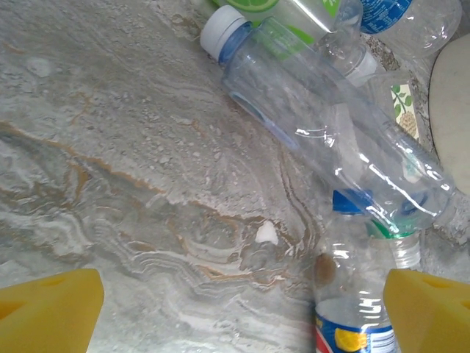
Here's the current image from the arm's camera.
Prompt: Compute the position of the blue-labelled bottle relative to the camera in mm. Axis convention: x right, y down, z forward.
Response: 83, 91, 208

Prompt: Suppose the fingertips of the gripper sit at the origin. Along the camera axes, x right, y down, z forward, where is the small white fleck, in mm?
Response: 20, 9, 129

